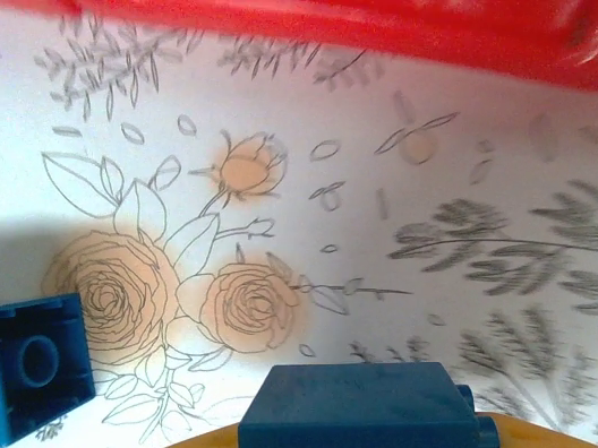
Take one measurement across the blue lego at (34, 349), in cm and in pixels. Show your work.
Real span ≈ 3.1 cm
Edge pixels: (27, 302), (47, 422)
Span in the image = √((47 - 27)² + (422 - 302)²) = 122 px
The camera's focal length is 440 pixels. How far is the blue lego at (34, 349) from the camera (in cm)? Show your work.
Distance = focal length · real span / span in the image = 440 · 3.1 / 122 = 11.2 cm
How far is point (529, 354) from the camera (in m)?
0.126
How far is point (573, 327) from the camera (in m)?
0.125
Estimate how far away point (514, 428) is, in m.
0.084
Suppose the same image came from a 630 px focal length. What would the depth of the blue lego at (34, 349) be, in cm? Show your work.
Distance = focal length · real span / span in the image = 630 · 3.1 / 122 = 16.0 cm
